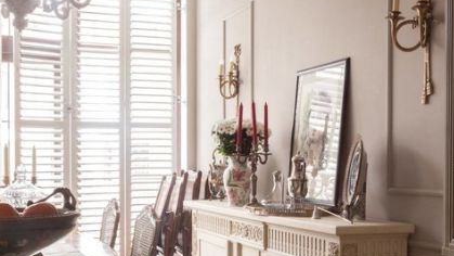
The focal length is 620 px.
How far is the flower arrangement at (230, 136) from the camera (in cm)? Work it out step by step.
Edge pixels: (213, 135), (267, 132)
Actual size ~ 32.7 cm
Size in the image = sqrt((267 - 213)**2 + (135 - 132)**2) = 54 px
Depth = focal length * actual size / size in the image = 620 * 32.7 / 54 = 375.4 cm
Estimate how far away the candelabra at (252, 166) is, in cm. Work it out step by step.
Edge pixels: (252, 149), (260, 205)
Actual size ~ 31.3 cm
Size in the image = sqrt((260 - 252)**2 + (205 - 149)**2) = 57 px
Depth = focal length * actual size / size in the image = 620 * 31.3 / 57 = 340.5 cm
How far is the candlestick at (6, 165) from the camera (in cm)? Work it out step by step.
Edge pixels: (6, 144), (6, 186)
Actual size ~ 31.3 cm
Size in the image = 186 - 144 = 42 px
Depth = focal length * actual size / size in the image = 620 * 31.3 / 42 = 462.0 cm
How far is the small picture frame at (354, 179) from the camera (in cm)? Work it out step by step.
Edge pixels: (357, 138), (353, 221)
Actual size ~ 35.1 cm
Size in the image = sqrt((357 - 353)**2 + (221 - 138)**2) = 83 px
Depth = focal length * actual size / size in the image = 620 * 35.1 / 83 = 262.2 cm
